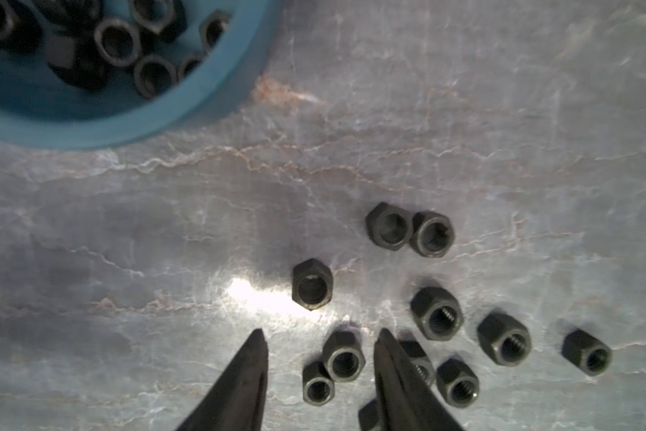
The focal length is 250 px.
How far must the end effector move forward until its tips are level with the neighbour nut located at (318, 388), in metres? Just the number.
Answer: 0.021
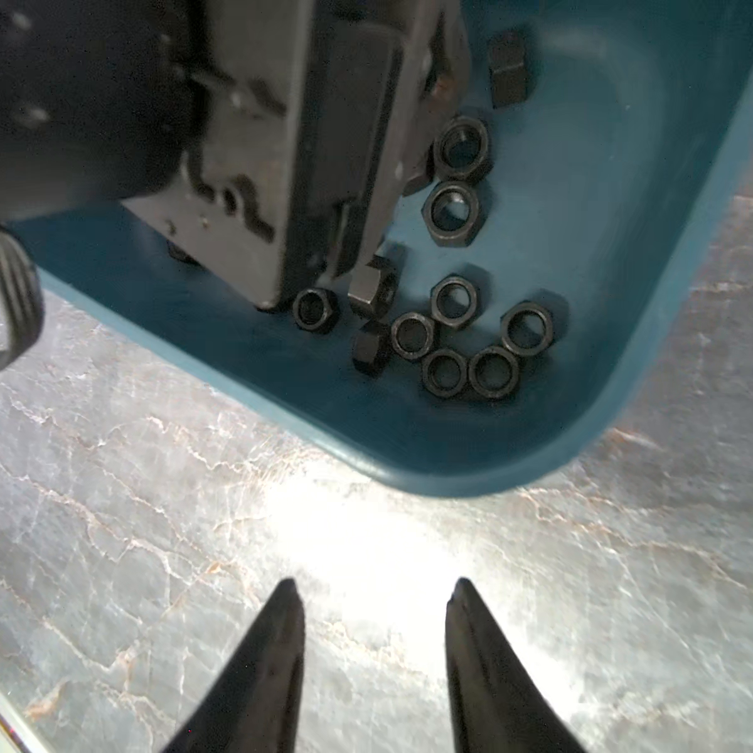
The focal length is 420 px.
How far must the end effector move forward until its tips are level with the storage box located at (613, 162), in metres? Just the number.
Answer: 0.097
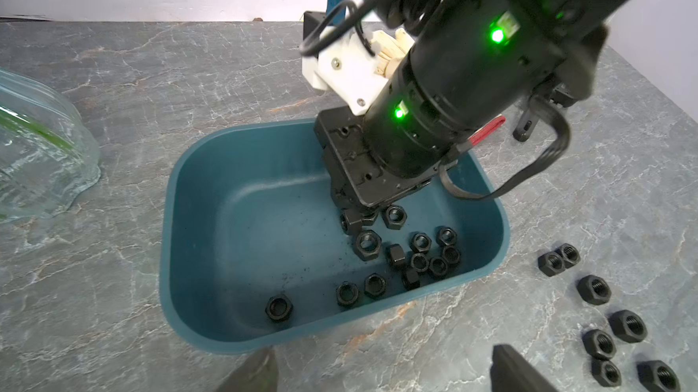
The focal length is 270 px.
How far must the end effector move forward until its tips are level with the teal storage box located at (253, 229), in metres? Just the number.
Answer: 0.149
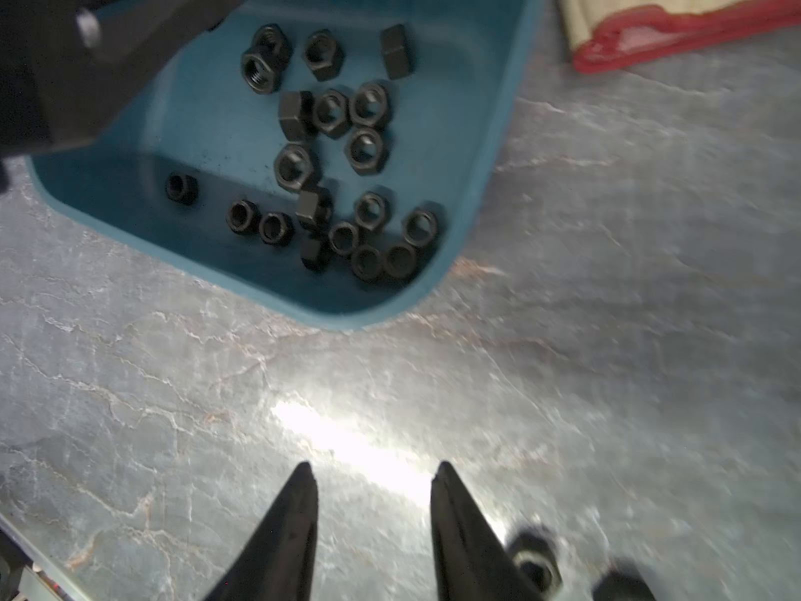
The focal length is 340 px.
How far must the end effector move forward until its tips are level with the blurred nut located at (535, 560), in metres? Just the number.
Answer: 0.025
